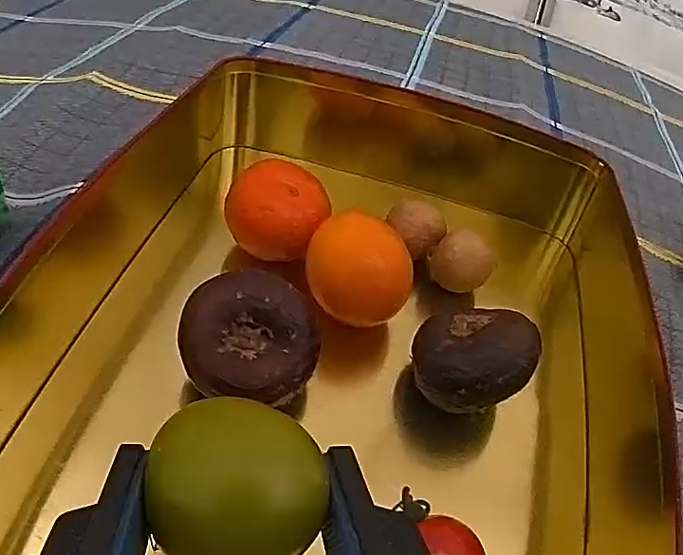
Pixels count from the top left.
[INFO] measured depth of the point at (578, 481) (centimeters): 17.5
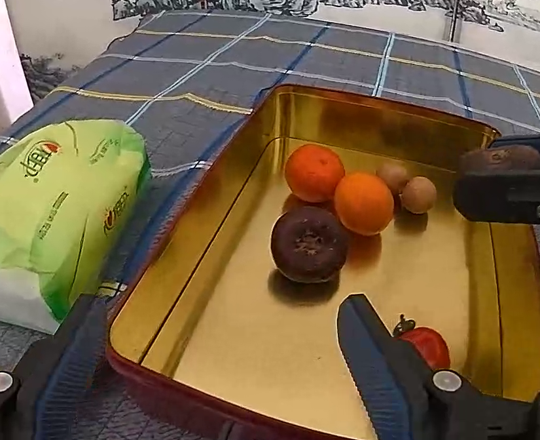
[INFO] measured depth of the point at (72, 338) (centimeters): 8.6
